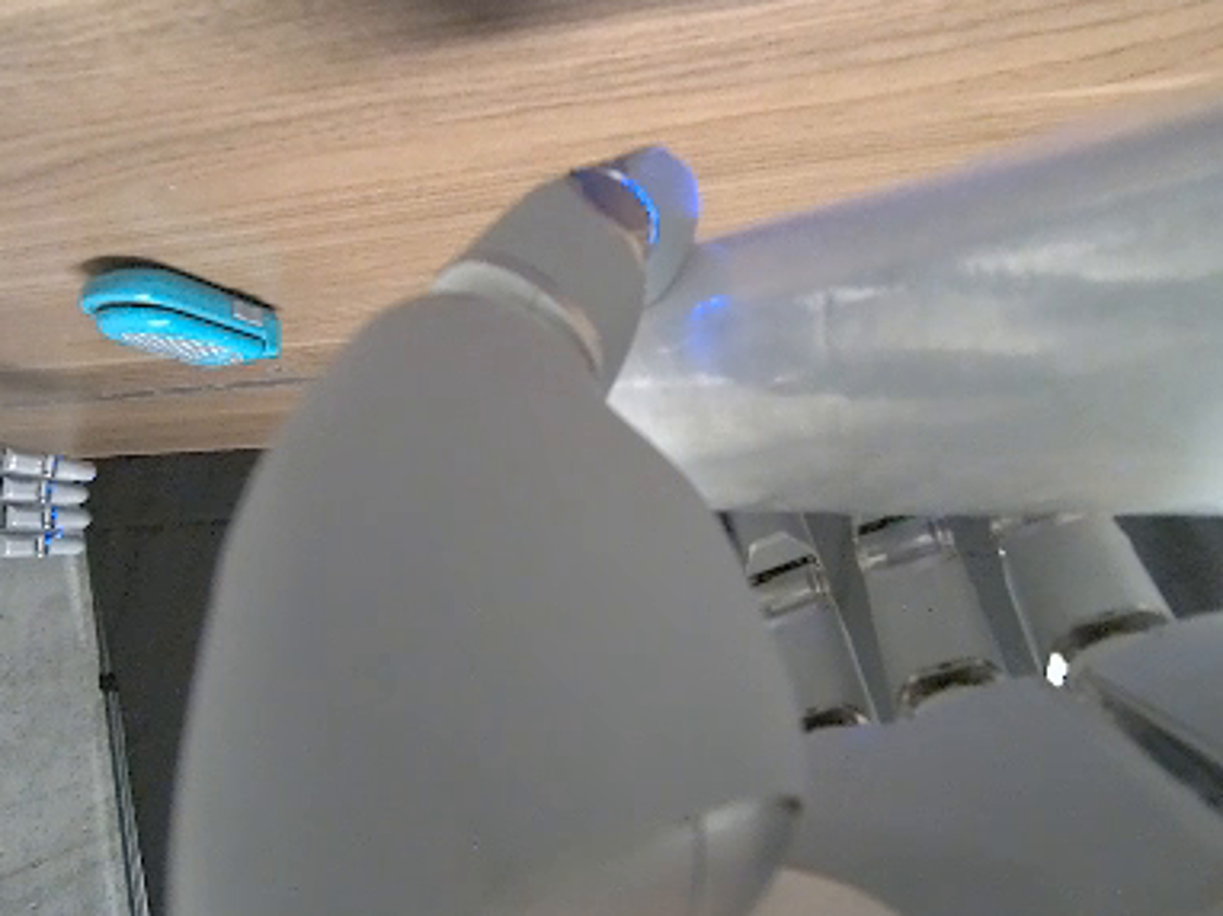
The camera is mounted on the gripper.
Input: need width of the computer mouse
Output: 4.0 centimetres.
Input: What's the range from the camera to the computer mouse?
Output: 35.7 centimetres.
